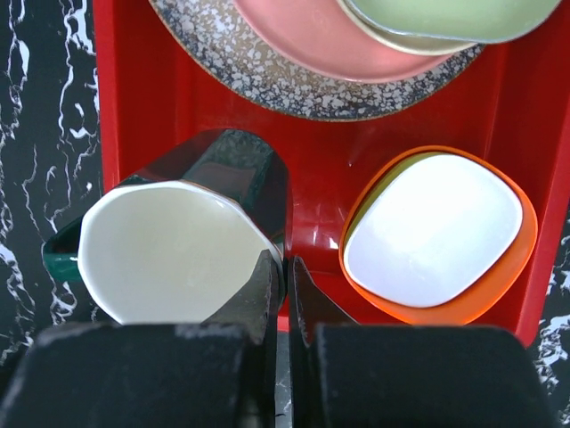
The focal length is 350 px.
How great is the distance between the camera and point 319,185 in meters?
0.292

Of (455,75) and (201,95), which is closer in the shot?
(455,75)

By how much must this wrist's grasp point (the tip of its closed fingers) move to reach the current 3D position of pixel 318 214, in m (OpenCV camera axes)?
(0.027, -0.022, 0.148)

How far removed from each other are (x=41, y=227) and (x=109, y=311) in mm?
257

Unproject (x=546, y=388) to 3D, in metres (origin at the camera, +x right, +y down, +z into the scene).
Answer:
(0.232, 0.154, 0.311)

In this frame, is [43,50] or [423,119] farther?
[43,50]

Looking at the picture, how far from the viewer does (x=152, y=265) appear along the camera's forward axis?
149 mm

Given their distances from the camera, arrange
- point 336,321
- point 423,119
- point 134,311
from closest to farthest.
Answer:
point 336,321
point 134,311
point 423,119

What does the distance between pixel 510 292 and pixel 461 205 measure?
0.072 metres

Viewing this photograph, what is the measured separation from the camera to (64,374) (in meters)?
0.032

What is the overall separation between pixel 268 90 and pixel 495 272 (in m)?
0.194

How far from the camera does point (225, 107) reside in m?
0.288

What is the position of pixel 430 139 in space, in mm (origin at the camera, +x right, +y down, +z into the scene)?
(112, -62, 274)

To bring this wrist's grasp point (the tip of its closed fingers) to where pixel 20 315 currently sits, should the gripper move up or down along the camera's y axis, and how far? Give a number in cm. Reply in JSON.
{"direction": "down", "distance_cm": 8.2}

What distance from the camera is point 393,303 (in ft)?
0.773

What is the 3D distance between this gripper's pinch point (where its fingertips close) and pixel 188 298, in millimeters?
44

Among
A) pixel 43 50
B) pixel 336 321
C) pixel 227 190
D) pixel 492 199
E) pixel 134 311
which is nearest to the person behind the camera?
pixel 336 321

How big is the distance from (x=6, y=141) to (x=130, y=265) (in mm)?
279

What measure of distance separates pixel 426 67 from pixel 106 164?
8.88 inches

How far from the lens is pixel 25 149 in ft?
1.048

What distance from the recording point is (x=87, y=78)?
29.9 centimetres

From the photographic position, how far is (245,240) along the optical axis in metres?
0.153

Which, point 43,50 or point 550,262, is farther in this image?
point 43,50

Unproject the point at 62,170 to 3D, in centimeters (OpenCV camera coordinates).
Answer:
(-20.9, -4.4, 32.0)

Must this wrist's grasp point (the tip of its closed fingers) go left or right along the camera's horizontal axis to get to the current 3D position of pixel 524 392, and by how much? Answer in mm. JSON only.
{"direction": "right", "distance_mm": 23}

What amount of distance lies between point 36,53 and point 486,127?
38.1cm

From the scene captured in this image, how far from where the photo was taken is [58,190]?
0.325 metres
